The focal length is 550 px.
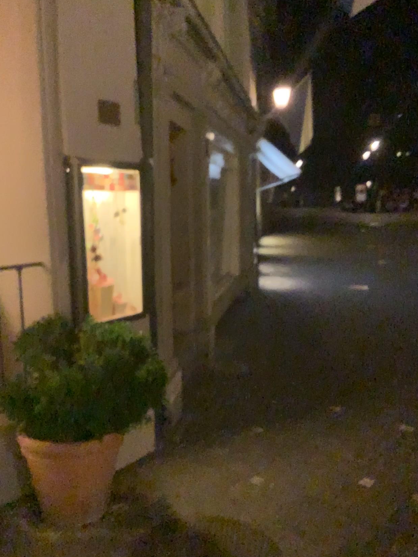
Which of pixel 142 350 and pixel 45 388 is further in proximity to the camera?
pixel 142 350

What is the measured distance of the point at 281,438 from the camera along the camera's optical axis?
403 centimetres

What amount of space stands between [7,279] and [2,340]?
410 millimetres

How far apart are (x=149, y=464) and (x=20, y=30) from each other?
9.09 feet

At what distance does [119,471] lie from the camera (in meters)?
3.43

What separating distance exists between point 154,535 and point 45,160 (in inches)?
81.9

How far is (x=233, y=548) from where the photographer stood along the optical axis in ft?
8.82

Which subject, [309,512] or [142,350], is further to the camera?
[309,512]

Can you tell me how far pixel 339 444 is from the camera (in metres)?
3.95

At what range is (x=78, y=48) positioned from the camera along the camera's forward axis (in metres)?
3.10

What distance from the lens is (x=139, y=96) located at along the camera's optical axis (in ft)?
11.2

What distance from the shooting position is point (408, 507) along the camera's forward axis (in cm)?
310

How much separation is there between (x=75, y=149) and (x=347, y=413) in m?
3.01

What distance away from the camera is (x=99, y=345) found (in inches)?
108

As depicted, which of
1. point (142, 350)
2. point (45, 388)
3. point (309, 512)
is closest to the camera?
point (45, 388)

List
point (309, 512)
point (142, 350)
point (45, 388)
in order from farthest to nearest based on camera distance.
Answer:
point (309, 512)
point (142, 350)
point (45, 388)

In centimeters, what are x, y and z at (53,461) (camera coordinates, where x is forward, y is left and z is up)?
(273, 77, -91)

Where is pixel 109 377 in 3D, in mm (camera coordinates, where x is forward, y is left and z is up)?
(2557, 464, -463)

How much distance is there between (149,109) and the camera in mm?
3510

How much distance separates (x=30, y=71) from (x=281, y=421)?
3101 millimetres

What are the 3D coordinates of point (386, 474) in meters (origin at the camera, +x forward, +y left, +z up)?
(3.49, -1.12, -1.24)

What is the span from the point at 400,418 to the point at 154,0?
3.61 meters
